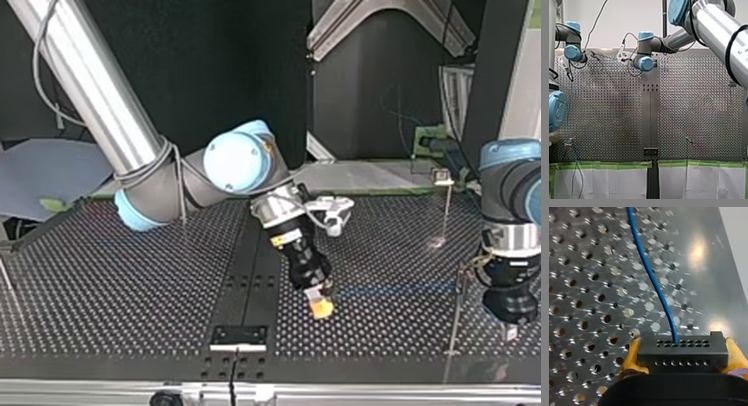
foreground pick, the perforated table at column 564, row 290 vs the black connector at column 682, row 360 ... the black connector
camera-to-point at column 570, row 339 distance ... 22.6 cm
viewer distance to the point at column 605, row 374 ... 22.4 cm
the point at column 560, row 219 z distance from camera ... 23.7 cm
